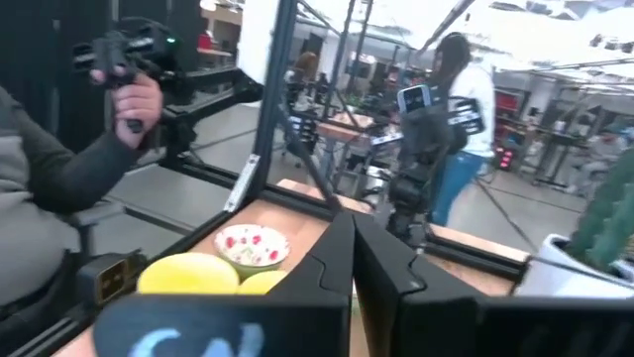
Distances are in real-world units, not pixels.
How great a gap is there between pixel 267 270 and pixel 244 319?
1.839 feet

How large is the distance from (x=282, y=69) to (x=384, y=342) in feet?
2.342

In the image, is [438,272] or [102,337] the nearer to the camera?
[102,337]

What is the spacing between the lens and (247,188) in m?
0.781

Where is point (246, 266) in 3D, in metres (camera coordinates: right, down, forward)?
(-0.122, 0.159, 0.561)

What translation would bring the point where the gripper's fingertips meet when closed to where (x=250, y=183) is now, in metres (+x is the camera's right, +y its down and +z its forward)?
(-0.174, 0.002, 0.688)

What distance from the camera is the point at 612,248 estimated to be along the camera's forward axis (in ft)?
1.607

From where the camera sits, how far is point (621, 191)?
47.2 centimetres

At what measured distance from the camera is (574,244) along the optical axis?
523 millimetres

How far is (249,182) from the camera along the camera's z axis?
2.561ft

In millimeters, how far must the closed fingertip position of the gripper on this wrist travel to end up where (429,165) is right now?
477

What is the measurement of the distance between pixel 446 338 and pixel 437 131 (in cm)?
54.8

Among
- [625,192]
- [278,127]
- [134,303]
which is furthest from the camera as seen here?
[278,127]

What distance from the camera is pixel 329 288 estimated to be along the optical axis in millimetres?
58

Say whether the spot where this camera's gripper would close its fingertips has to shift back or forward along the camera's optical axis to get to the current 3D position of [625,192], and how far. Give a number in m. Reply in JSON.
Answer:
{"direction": "forward", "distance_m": 0.360}

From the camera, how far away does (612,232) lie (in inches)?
19.07

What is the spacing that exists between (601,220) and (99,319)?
2.154ft

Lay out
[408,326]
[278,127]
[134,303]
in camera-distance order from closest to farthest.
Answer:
1. [134,303]
2. [408,326]
3. [278,127]

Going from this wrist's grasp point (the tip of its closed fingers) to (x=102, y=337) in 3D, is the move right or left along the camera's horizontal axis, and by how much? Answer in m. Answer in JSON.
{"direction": "left", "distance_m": 0.034}

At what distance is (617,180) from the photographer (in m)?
0.476

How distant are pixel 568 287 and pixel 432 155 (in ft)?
0.982

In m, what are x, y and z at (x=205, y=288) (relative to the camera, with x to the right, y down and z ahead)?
(-0.161, 0.164, 0.465)

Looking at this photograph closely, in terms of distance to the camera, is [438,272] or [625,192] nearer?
[438,272]

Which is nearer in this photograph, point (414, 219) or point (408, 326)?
point (408, 326)

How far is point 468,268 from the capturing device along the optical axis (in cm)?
76.9

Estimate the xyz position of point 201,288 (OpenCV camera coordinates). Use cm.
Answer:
(-16.6, 16.4, 46.3)

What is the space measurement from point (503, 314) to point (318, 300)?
0.78 inches
